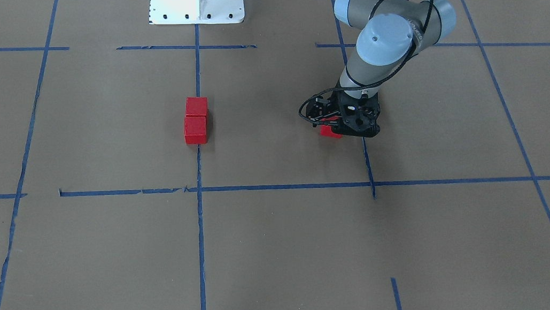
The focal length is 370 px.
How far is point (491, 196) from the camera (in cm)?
85.6
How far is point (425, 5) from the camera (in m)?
0.635
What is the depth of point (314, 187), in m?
0.850
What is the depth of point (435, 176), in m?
0.877
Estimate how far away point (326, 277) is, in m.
0.772
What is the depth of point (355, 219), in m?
0.824
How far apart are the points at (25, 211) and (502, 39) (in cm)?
133.6
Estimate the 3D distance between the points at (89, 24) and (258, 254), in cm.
75.3
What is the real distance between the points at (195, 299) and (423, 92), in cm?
76.6
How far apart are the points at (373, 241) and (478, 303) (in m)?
0.233
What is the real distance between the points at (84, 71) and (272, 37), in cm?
51.1
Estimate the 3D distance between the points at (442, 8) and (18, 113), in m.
0.921
